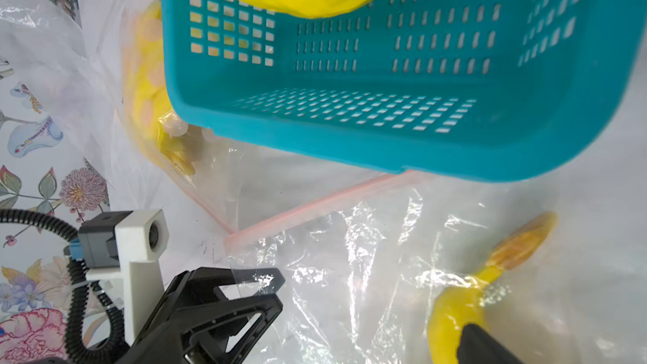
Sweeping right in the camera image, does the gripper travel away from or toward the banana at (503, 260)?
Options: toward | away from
toward
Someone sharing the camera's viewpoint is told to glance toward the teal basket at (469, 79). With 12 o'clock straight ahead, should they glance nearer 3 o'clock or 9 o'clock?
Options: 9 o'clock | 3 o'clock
3 o'clock
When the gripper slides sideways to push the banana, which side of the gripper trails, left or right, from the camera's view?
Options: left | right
left
